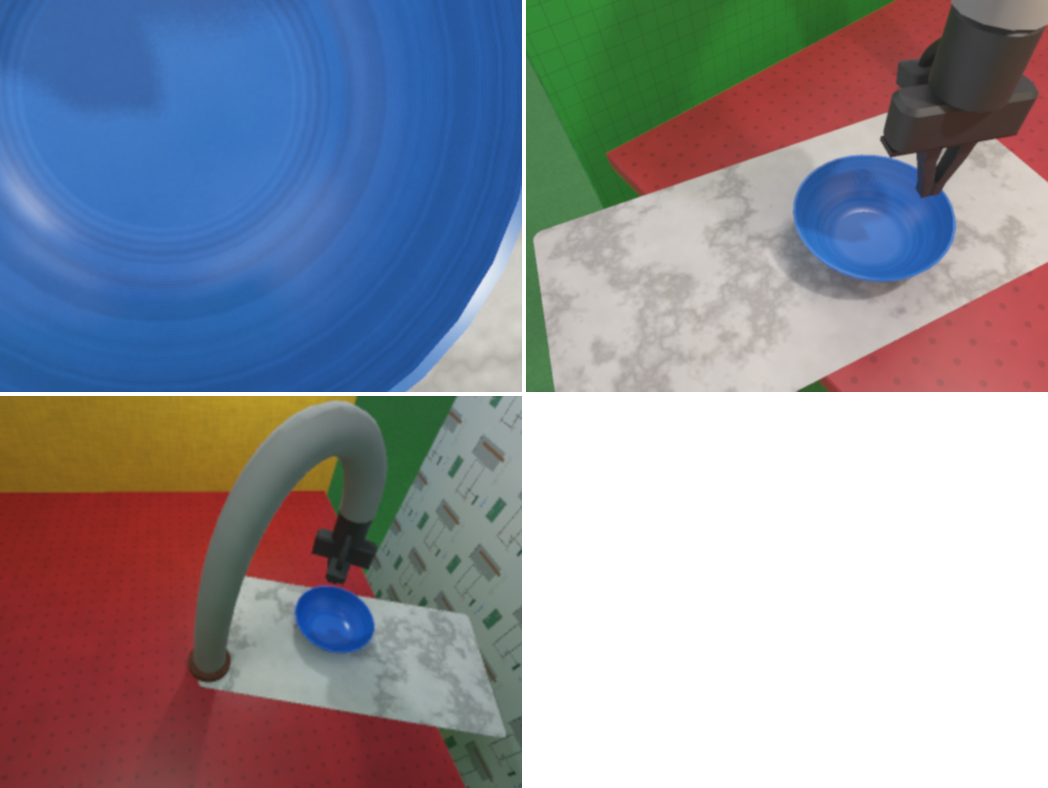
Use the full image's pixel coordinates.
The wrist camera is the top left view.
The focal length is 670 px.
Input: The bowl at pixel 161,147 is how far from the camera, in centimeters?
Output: ~20.1 cm
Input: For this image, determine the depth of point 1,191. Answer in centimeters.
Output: ~20.1 cm
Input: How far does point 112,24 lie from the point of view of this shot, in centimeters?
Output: ~19.3 cm
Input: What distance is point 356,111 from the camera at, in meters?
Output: ~0.191 m
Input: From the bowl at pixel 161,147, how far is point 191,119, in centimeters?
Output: ~1.2 cm
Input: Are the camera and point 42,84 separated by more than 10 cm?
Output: yes
